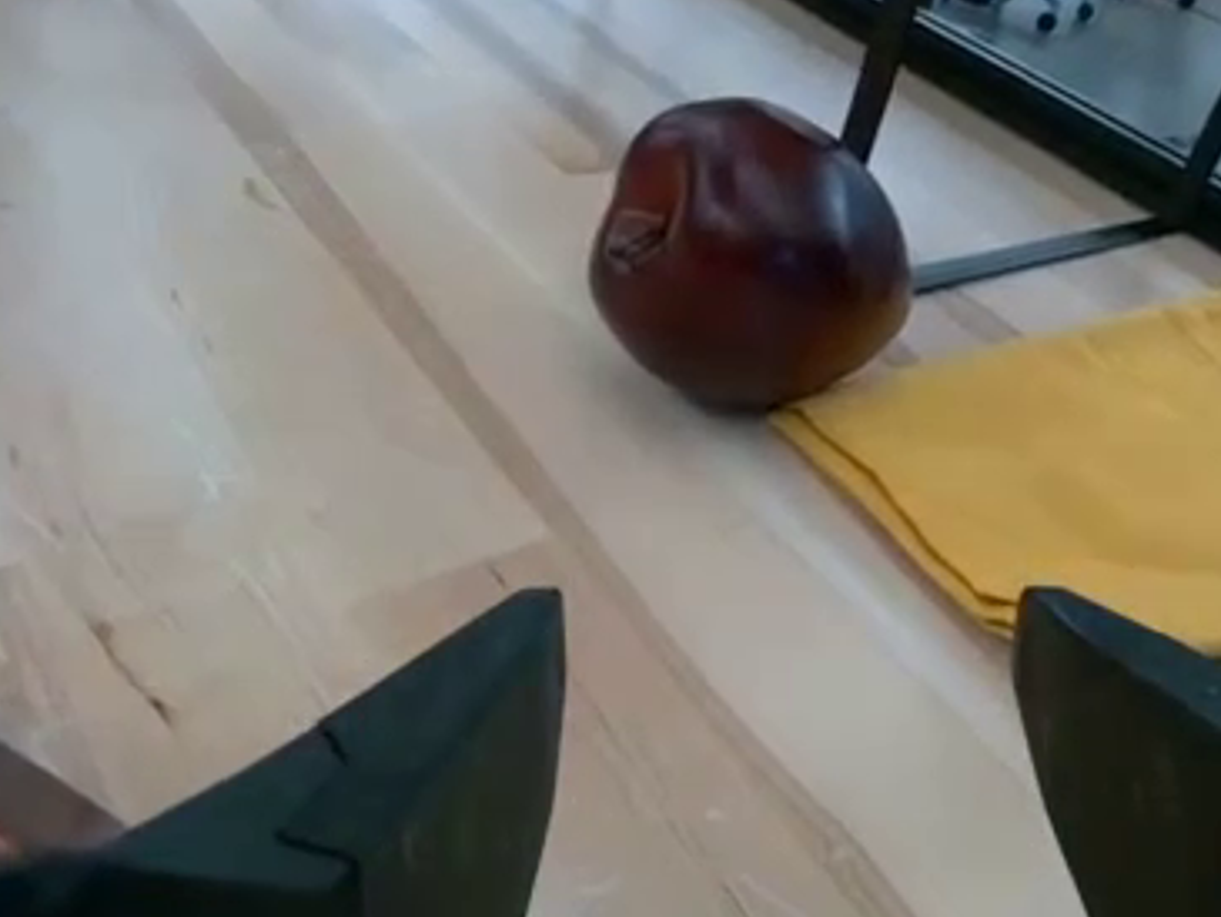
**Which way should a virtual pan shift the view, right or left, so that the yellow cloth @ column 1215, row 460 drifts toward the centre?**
right

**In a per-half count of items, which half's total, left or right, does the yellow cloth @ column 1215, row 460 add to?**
right

